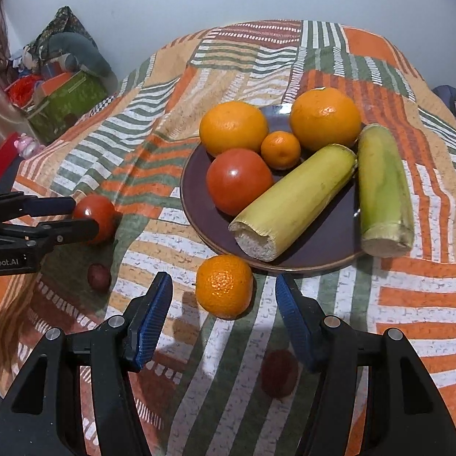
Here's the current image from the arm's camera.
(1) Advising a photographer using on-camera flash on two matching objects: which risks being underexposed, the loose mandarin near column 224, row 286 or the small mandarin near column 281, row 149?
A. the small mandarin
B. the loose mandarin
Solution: A.
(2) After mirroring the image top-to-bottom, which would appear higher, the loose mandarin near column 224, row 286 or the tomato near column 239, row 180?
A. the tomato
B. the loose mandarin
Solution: B.
